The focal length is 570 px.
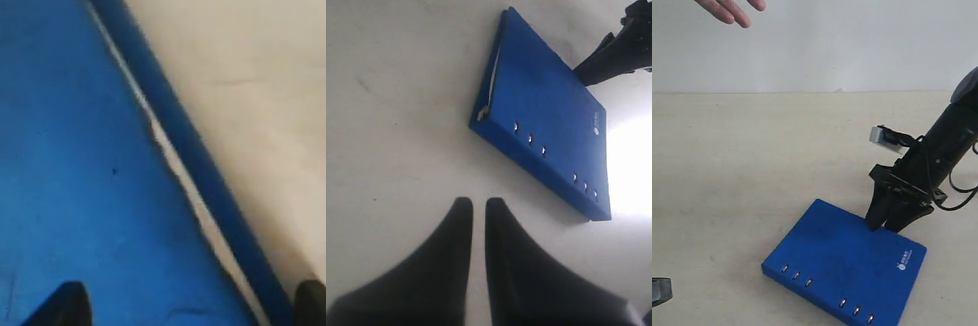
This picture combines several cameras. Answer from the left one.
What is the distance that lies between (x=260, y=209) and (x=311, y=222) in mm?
12

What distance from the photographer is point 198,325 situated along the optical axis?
138 millimetres

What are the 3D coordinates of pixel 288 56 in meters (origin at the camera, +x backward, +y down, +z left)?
(-0.105, -0.020, -0.023)

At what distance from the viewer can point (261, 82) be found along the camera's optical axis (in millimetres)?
111

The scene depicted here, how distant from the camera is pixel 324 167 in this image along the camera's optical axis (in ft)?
0.352

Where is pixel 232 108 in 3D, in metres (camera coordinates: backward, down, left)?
(-0.118, -0.011, -0.014)

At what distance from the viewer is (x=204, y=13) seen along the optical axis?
0.382ft

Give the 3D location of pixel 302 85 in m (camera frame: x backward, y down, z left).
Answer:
(-0.105, -0.014, -0.026)

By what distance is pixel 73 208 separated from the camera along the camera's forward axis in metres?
0.154

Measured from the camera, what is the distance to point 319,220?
112 millimetres

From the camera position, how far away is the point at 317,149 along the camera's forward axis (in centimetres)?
10.7

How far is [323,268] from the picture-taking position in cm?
11.5

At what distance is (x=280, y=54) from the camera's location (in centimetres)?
10.6
